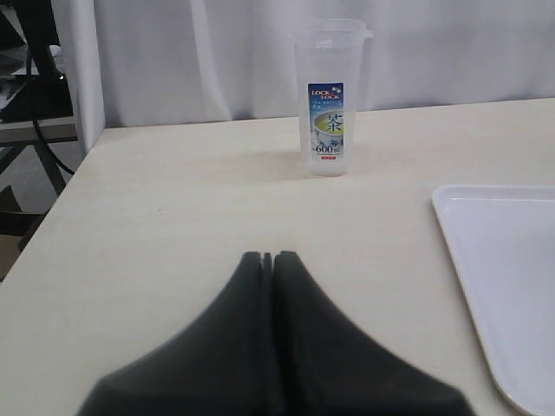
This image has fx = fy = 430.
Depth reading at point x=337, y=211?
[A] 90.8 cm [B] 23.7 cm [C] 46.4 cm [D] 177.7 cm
C
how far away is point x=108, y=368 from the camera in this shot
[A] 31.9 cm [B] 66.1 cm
A
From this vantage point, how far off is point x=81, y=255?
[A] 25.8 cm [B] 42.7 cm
B
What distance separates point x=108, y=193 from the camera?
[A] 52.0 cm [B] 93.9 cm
A
